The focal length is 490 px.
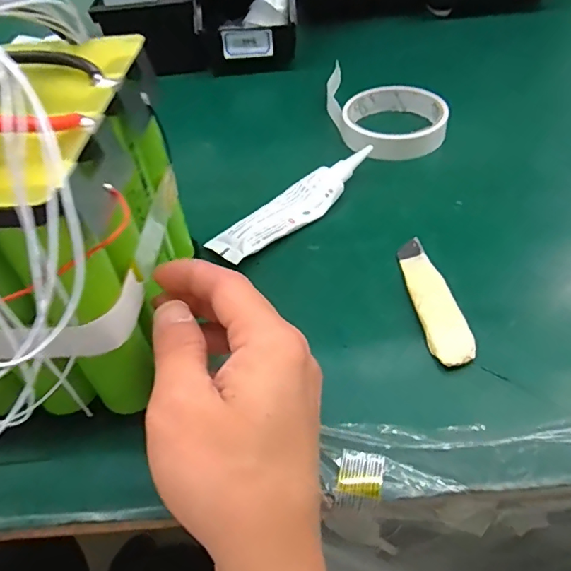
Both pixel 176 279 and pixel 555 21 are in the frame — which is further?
pixel 555 21

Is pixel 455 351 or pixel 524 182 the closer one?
pixel 455 351

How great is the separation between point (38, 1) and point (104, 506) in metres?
0.23

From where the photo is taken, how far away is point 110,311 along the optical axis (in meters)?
0.21

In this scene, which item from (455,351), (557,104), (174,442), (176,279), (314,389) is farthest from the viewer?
(557,104)

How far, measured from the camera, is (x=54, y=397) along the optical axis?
10.02 inches

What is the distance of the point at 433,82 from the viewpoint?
57.0 centimetres

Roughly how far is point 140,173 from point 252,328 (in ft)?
0.35

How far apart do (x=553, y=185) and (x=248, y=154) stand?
33.9 centimetres

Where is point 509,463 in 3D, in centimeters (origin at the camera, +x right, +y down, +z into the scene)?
(10.2, 8.1, 22.4)

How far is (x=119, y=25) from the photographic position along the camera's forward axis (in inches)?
19.18

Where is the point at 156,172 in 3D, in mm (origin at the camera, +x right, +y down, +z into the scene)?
(-72, -63, 275)

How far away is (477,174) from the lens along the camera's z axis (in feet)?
1.90

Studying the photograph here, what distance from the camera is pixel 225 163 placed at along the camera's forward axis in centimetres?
57.6

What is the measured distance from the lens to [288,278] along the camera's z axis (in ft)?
1.07

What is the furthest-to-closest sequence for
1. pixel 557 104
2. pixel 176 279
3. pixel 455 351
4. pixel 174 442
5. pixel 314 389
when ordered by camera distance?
pixel 557 104
pixel 455 351
pixel 176 279
pixel 314 389
pixel 174 442

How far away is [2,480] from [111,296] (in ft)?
0.40

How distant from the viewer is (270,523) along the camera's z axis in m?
0.17

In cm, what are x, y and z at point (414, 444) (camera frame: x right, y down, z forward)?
(6.1, 7.5, 23.4)

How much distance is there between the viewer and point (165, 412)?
177 millimetres

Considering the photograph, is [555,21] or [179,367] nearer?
[179,367]

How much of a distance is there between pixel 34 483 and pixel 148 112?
0.634 ft

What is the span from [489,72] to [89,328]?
1.772ft
